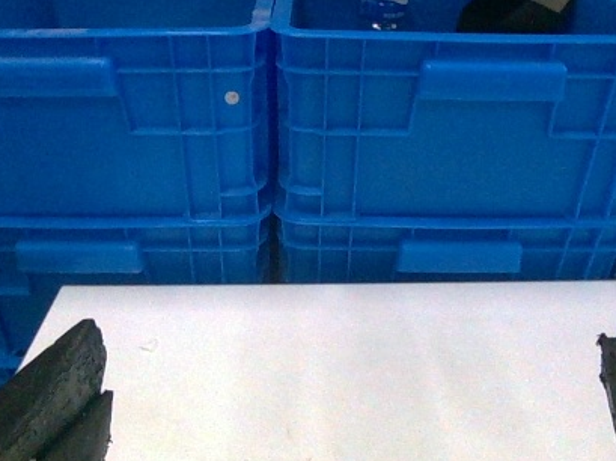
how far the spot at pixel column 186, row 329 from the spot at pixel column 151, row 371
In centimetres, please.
4.5 centimetres or so.
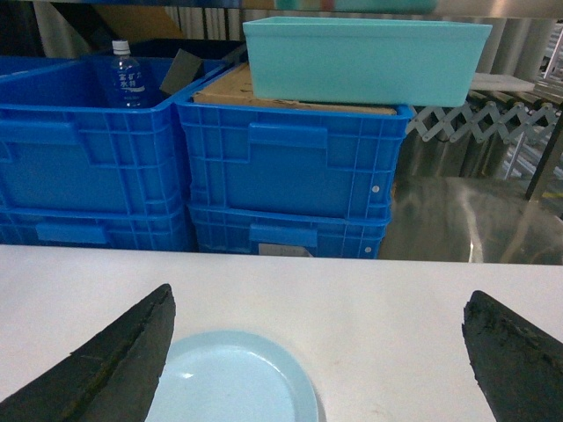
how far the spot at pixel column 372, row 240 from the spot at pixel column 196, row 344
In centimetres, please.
30.8 centimetres or so.
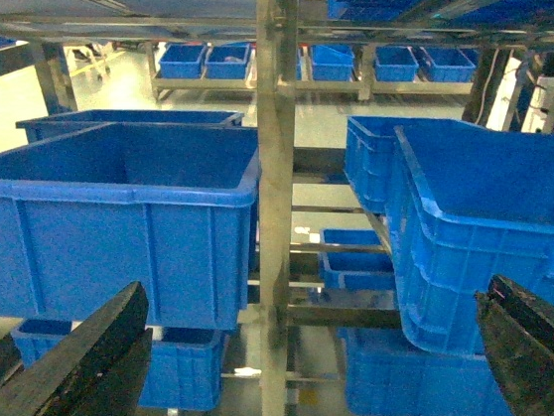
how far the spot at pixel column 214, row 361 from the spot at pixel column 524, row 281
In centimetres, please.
61.6 centimetres or so.
